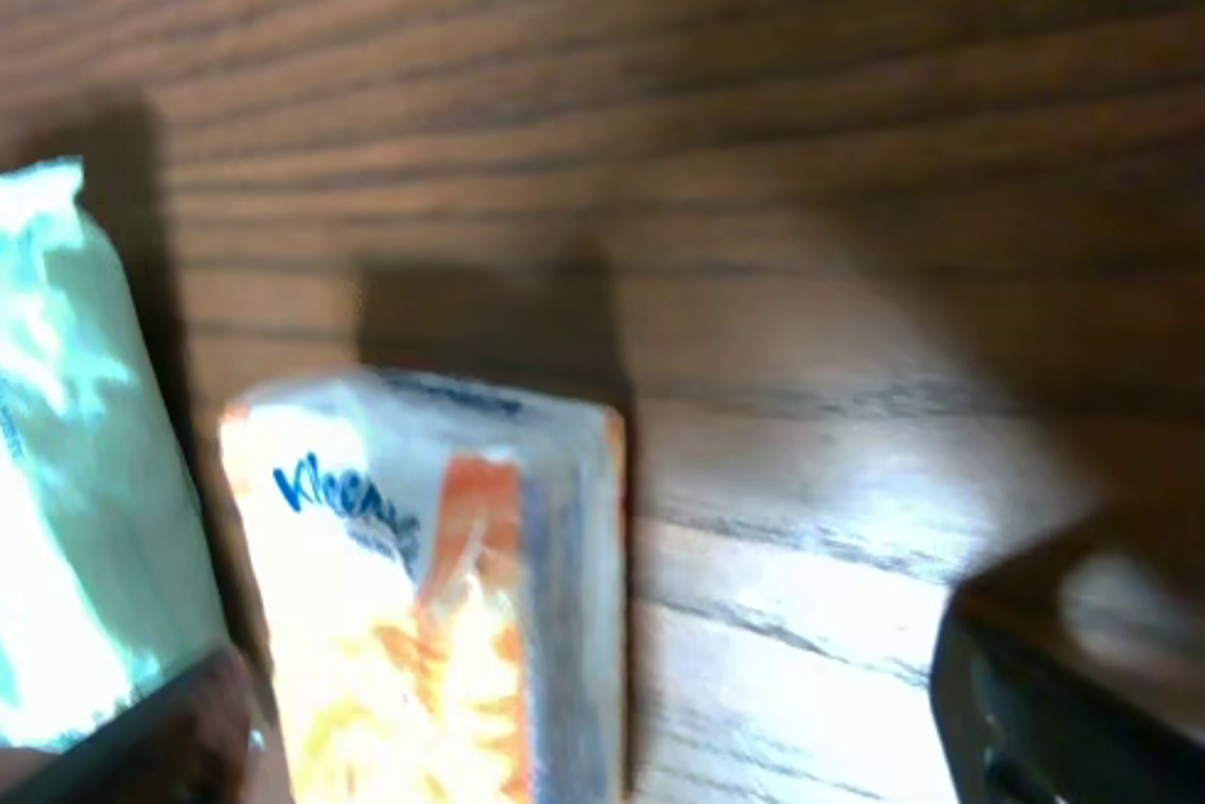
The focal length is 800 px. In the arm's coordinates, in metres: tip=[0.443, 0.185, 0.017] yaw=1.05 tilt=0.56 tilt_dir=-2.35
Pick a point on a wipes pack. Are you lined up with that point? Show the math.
Wipes pack: at (426, 485)
Going straight down, the gripper lands at: (620, 644)
Gap right in the image ≈ -0.018 m
Gap up in the image ≈ 0.024 m
Image right, in the arm's axes = (cos(yaw), sin(yaw)) = (cos(1.05), sin(1.05)) = (0.498, 0.867)
Image up, in the arm's axes = (-sin(yaw), cos(yaw)) = (-0.867, 0.498)
Move = gap right * image right + gap up * image up = -0.018 * (0.498, 0.867) + 0.024 * (-0.867, 0.498) = (-0.030, -0.004) m
Goal = tip + move = (0.443, 0.185) + (-0.030, -0.004) = (0.413, 0.181) m
Distance to move = sqrt((-0.030)^2 + (-0.004)^2) = 0.030 m
Lined up (within 0.02 m)? 0.030 >= 0.02, so no
